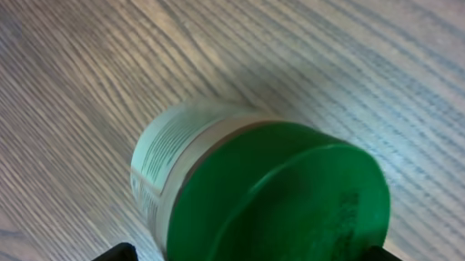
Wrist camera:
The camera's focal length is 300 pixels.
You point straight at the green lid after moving 0.8 cm to the right and 2.7 cm up.
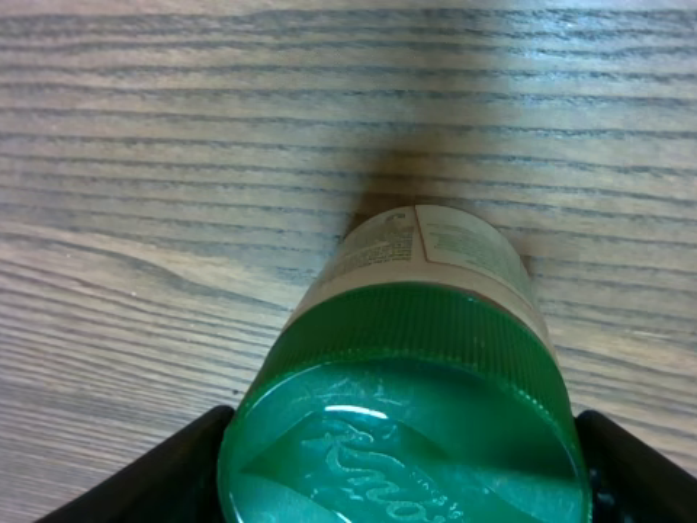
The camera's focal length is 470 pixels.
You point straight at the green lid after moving 0.1 cm to the left and 1.9 cm up.
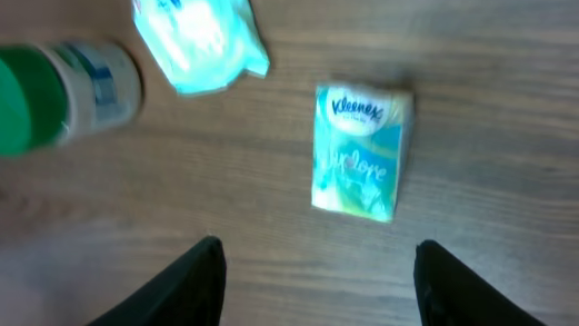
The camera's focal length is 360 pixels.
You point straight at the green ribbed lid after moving 17.1 cm to the left and 0.2 cm up.
